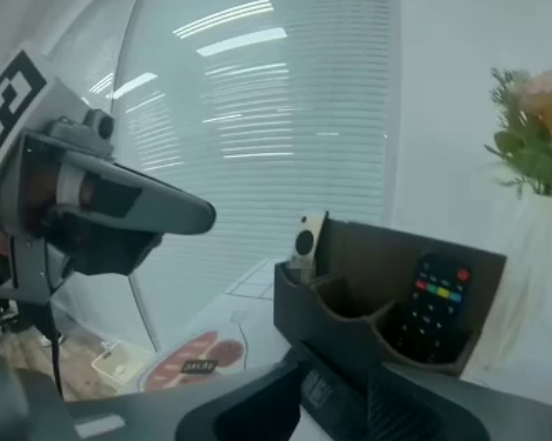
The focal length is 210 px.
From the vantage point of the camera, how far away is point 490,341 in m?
0.120

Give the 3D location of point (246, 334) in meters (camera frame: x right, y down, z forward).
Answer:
(-0.051, 0.163, 0.284)

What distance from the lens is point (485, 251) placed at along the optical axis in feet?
0.319

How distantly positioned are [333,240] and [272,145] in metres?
0.433

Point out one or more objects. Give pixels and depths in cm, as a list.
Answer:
- black remote control [435,301]: 11.2 cm
- container [366,285]: 19.3 cm
- round red mat [193,361]: 23.8 cm

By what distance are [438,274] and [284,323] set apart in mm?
208

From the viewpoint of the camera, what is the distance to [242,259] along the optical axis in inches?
27.14

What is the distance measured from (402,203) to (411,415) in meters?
0.495

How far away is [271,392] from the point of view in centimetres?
6.6

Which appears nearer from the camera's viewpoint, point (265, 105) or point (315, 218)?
point (315, 218)

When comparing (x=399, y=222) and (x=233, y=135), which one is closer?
(x=399, y=222)

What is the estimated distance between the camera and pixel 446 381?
0.144 feet

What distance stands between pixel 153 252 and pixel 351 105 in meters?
0.883

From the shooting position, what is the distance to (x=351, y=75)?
1.602 ft

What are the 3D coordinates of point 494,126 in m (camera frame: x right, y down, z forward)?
(0.501, -0.272, 0.325)

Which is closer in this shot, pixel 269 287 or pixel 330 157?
pixel 269 287

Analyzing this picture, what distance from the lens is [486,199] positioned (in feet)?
1.159

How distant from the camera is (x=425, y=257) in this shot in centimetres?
12.9
